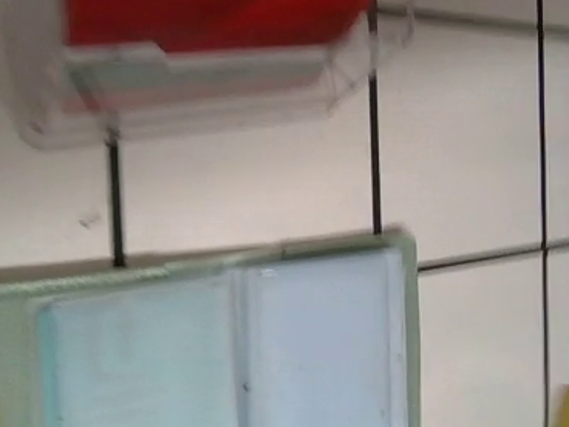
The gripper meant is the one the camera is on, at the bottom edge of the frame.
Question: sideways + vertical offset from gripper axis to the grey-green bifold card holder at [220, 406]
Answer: left by 1.5 centimetres; down by 7.5 centimetres

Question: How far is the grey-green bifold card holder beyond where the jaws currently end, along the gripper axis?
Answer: 7.3 centimetres

